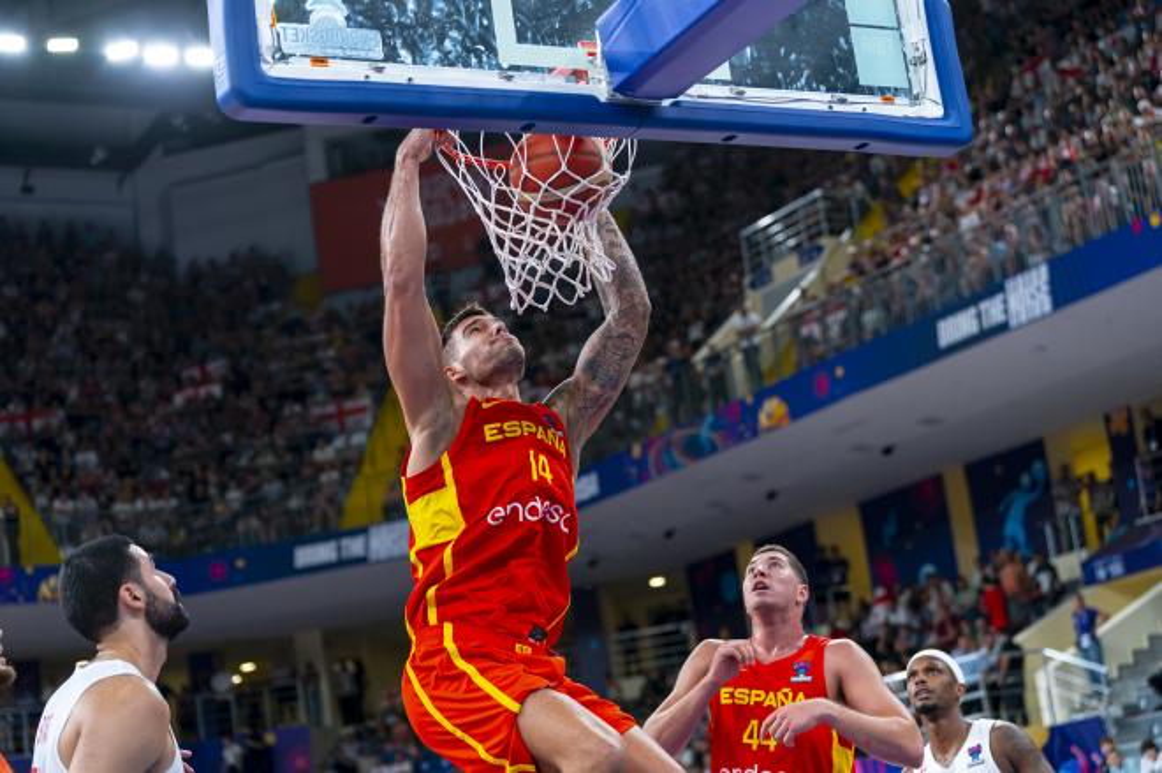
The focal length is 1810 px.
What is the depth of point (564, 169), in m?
6.145
